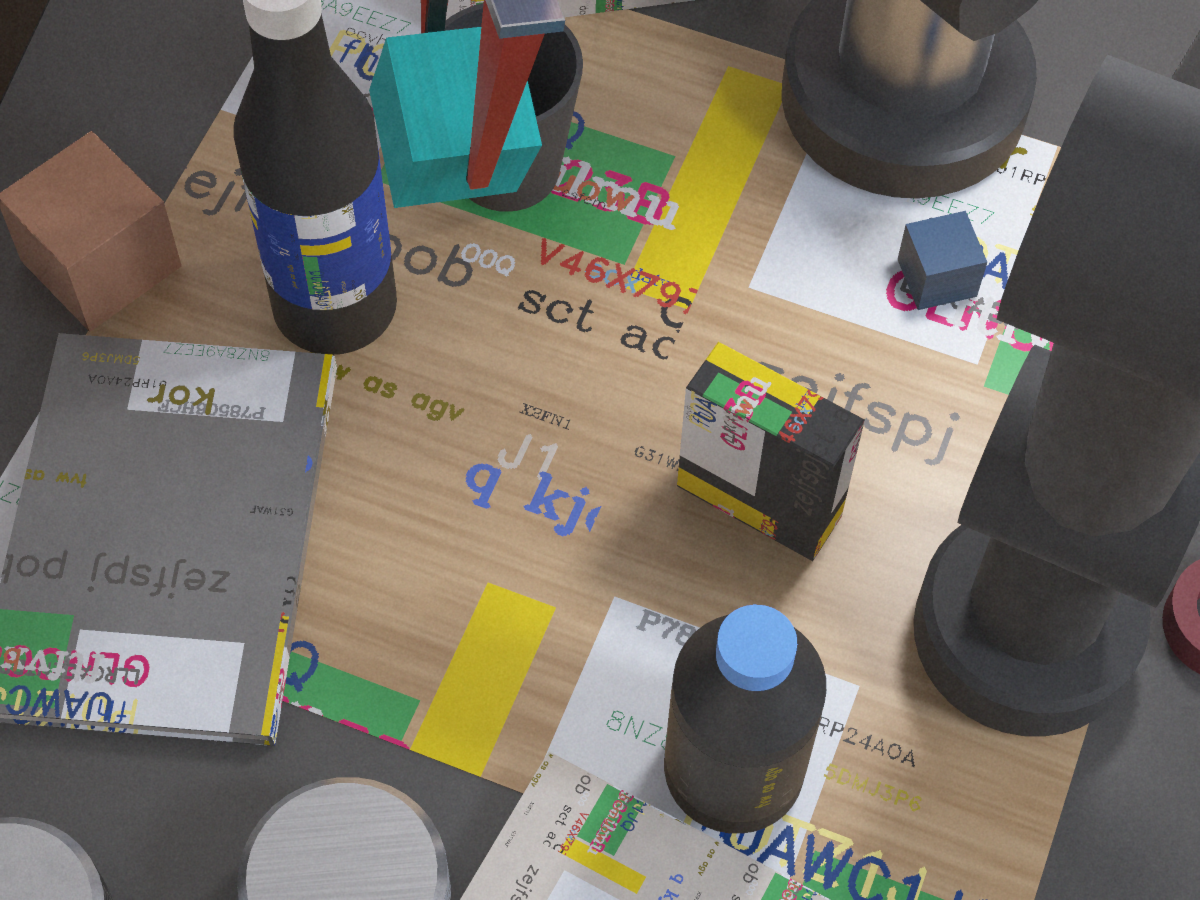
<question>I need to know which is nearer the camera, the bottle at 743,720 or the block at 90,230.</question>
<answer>bottle</answer>
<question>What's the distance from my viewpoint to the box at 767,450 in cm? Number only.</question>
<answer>93.8</answer>
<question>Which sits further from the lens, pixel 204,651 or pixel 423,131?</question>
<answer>pixel 204,651</answer>
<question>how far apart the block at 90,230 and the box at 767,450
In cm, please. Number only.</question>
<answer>32.9</answer>
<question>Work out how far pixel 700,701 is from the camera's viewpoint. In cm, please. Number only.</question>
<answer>85.3</answer>
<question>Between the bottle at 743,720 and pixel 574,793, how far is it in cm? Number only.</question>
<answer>11.4</answer>
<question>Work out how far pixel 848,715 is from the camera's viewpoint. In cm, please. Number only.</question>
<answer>96.2</answer>
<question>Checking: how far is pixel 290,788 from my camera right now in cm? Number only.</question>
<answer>94.3</answer>
